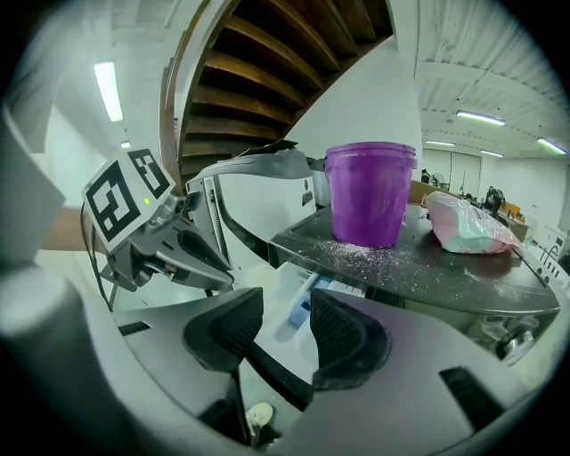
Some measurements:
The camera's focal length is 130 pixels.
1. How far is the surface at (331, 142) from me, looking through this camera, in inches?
51.1
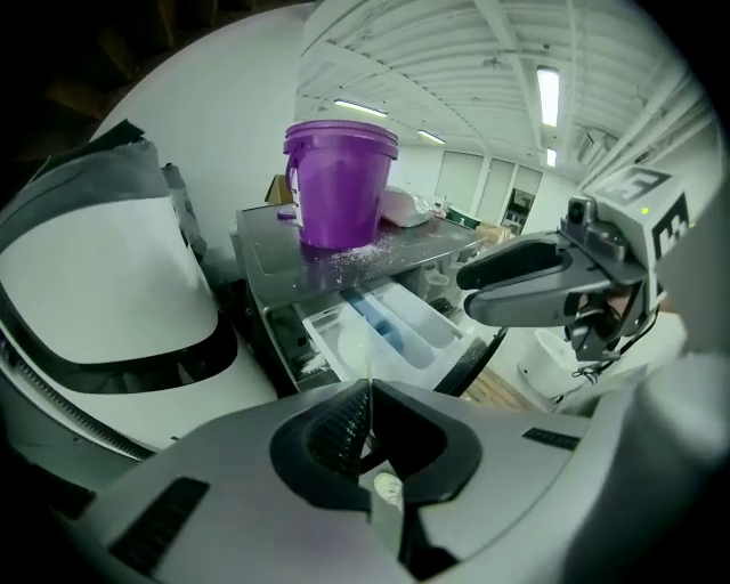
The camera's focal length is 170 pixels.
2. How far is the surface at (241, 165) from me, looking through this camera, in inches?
34.4
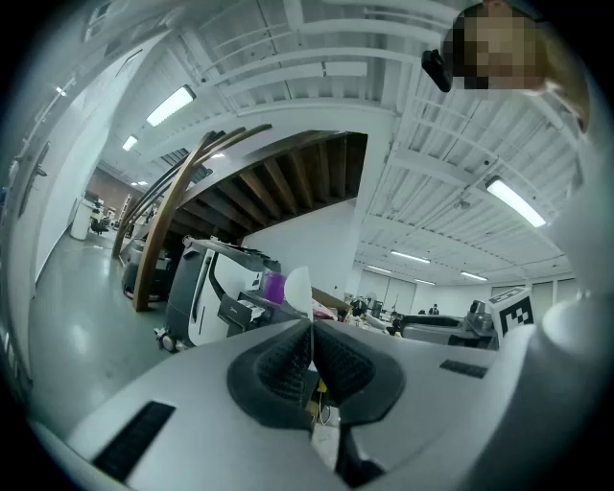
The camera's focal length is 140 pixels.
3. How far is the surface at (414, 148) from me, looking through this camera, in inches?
46.4
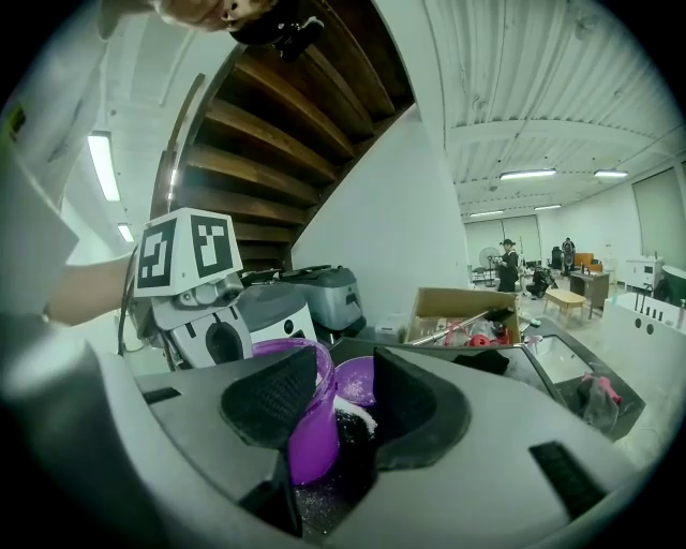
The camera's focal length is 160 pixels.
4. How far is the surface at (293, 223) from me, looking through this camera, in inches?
64.9
